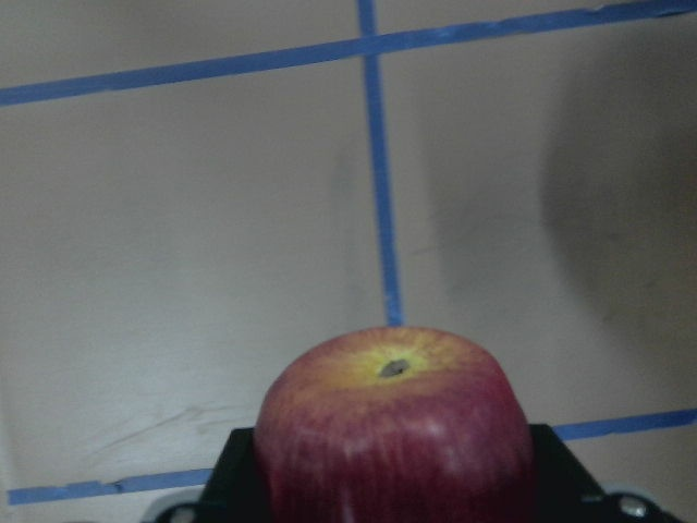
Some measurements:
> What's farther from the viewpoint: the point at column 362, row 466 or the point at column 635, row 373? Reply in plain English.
the point at column 635, row 373
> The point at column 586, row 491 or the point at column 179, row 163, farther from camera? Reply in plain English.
The point at column 179, row 163 is further.
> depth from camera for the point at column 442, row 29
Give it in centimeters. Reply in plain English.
Roughly 28 cm.
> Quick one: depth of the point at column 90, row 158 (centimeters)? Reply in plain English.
That's 29 cm.
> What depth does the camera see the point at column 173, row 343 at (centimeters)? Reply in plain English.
Maybe 30 cm.
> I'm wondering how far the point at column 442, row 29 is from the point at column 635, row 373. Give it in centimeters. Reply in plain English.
Straight line: 23 cm.
